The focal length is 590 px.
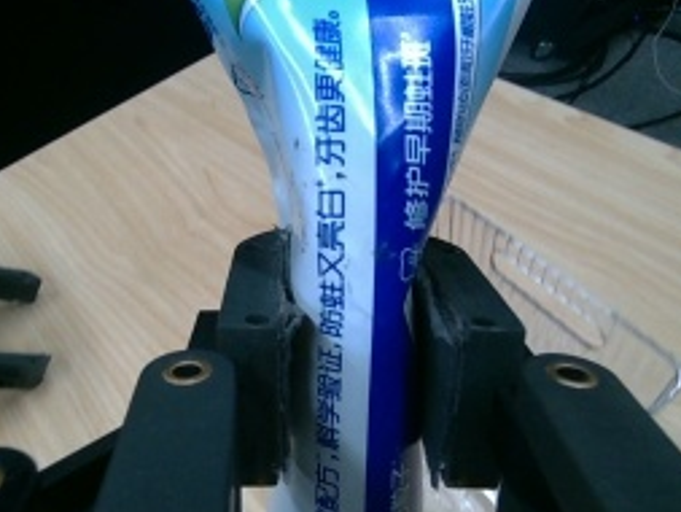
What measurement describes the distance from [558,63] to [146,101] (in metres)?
1.36

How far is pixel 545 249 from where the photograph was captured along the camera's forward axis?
372 mm

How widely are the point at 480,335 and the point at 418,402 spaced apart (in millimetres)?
19

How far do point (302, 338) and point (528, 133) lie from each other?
1.333 ft

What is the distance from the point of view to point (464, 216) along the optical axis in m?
0.24

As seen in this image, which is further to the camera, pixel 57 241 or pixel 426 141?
pixel 57 241

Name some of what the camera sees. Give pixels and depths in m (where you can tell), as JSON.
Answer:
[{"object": "clear plastic box", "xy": [550, 303]}, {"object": "toothpaste tube", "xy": [362, 249], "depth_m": 0.078}]

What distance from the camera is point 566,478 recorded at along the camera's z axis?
0.06 metres

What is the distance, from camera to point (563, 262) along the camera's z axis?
36.4cm

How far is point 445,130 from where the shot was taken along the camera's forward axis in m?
0.08

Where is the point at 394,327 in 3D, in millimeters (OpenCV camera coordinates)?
(7, 10, 81)

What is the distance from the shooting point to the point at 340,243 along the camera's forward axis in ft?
0.26

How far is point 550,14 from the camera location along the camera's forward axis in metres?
1.57

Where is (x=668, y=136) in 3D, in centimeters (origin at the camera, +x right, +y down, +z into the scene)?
(75.6, -27.7, 140.7)

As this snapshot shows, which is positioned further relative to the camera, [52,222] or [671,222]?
[52,222]

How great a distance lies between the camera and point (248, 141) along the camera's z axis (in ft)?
1.58

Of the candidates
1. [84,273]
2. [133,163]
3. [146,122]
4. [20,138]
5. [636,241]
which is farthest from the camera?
[20,138]

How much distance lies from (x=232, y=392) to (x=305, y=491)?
0.089 feet
